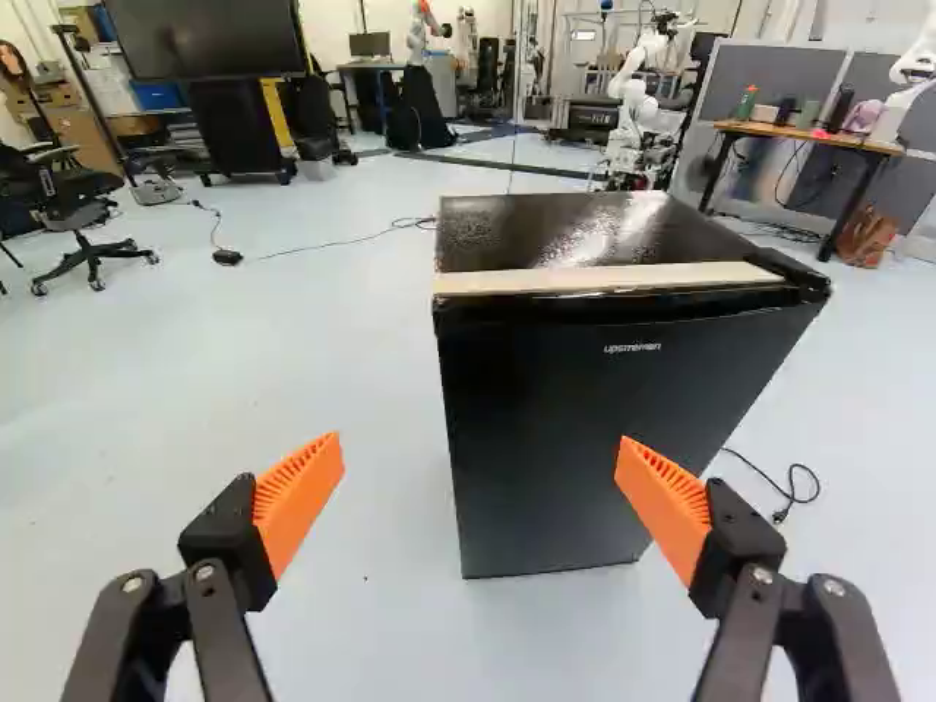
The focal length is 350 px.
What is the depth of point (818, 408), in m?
1.37
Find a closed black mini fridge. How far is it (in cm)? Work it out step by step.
Position in the image: (571, 424)
Opposite edges: (441, 388), (770, 376)
Apparent span = √((770 − 441)² + (388 − 376)²) = 329 px
True span ≈ 46.3 cm
Distance from the camera = focal length × true span / apparent span = 350 × 46.3 / 329 = 49.3 cm
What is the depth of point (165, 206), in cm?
339.4
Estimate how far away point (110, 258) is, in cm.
247.2
